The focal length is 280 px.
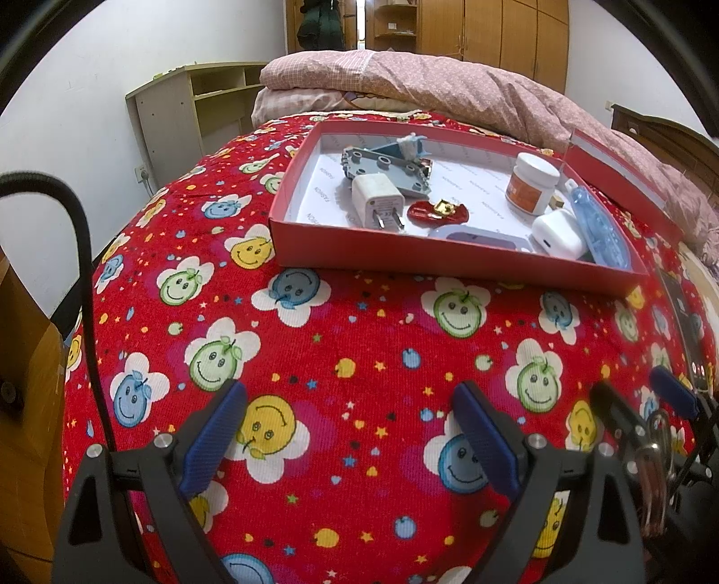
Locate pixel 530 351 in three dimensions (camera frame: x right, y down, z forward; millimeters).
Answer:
(95, 23, 120)

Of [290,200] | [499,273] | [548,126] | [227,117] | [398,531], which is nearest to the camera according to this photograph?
[398,531]

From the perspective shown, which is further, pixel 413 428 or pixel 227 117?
pixel 227 117

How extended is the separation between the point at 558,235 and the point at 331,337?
0.168 meters

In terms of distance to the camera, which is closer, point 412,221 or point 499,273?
point 499,273

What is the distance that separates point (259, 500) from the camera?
0.086m

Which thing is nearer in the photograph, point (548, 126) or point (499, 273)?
point (499, 273)

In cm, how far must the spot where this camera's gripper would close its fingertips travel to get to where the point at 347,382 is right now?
1.5

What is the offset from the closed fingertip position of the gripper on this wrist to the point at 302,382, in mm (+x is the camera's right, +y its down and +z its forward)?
(-19, -2, -15)

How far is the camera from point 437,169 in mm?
223

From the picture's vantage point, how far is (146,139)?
2.973ft

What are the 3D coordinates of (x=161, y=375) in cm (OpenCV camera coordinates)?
(-9.3, 3.4, 11.2)

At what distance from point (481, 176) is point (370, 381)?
222 millimetres

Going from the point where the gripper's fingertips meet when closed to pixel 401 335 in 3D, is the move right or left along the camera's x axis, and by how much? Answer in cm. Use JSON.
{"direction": "right", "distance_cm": 2.5}

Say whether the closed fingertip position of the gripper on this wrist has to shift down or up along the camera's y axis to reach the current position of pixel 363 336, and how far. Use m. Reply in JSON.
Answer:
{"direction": "up", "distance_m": 0.021}

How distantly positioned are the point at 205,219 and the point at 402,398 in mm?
181

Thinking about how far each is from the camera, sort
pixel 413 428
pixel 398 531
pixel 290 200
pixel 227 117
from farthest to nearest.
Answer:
1. pixel 227 117
2. pixel 290 200
3. pixel 413 428
4. pixel 398 531

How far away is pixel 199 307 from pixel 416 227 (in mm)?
140

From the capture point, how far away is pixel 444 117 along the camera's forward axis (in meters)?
0.421

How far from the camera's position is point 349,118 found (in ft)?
1.360

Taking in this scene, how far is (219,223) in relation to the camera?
176mm

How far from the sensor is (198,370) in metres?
0.117

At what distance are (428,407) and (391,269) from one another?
0.073m

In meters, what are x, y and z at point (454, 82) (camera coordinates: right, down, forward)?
(0.288, -0.607, 0.517)

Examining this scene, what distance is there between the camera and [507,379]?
11.3 centimetres

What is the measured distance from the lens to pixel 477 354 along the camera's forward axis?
4.77 inches

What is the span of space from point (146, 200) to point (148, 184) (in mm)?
85
